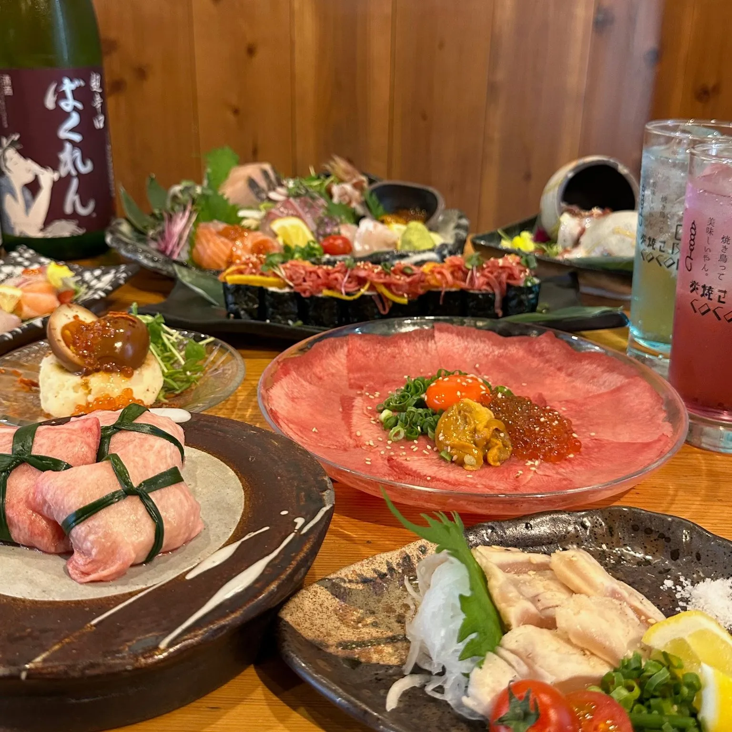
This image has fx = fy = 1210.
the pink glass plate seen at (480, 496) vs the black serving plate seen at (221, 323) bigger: The black serving plate.
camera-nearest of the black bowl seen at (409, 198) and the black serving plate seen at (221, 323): The black serving plate.
